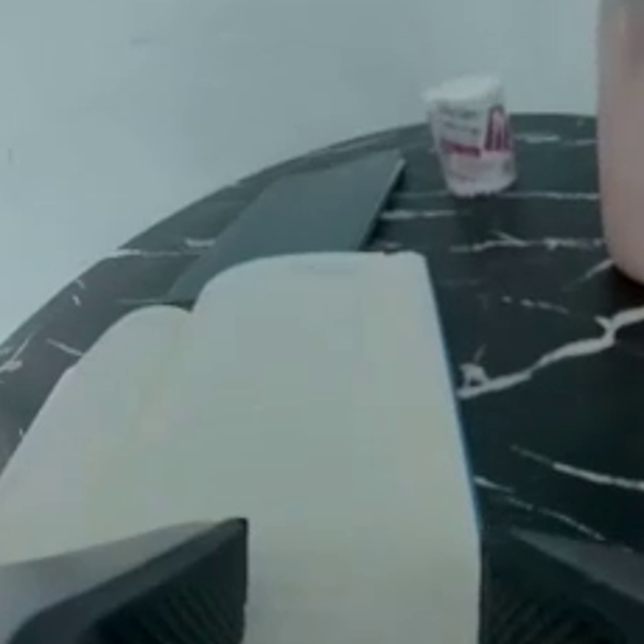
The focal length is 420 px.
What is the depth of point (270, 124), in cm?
57.5
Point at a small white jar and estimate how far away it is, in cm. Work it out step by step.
Pixel: (466, 133)
Opposite edges: (435, 144), (507, 129)
Apparent size = √((507 - 435)² + (144 - 129)²) = 74 px
Physical size ≈ 4.9 cm
Distance from the camera = focal length × physical size / apparent size = 420 × 4.9 / 74 = 27.8 cm
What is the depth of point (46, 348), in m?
0.376
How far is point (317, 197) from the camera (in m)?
0.370
